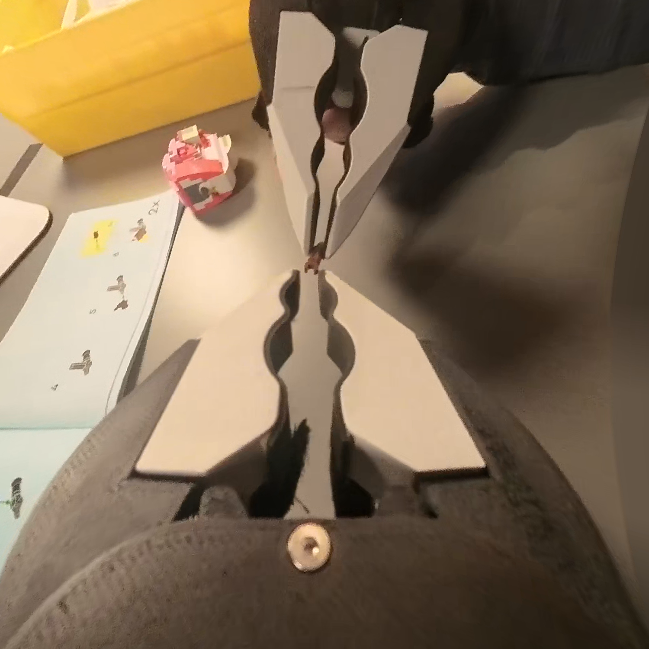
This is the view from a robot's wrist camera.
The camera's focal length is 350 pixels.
- the spot at pixel (x=231, y=591) camera range (cm): 4.7
- distance from camera to the yellow bin @ (x=114, y=65) (cm): 28.5
- depth reading for the spot at pixel (x=603, y=73) (cm): 24.1
